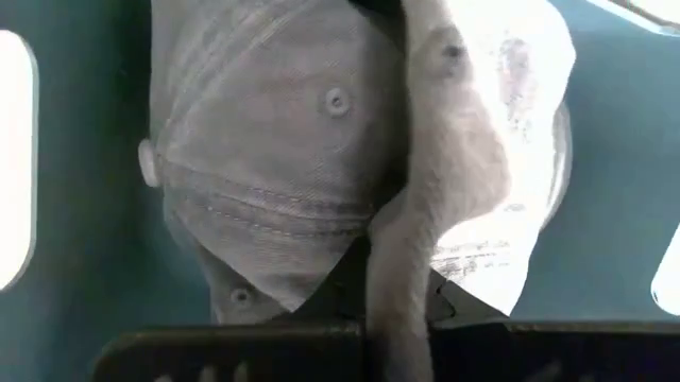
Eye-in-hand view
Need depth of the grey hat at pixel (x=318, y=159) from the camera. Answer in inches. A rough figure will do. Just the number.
4
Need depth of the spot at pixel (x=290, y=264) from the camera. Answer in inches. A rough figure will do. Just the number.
5
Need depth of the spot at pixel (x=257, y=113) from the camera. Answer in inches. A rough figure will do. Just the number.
4
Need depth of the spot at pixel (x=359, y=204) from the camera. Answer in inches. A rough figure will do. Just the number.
4
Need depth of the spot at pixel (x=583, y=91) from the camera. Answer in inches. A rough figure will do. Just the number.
7
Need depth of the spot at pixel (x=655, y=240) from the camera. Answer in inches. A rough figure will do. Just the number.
8
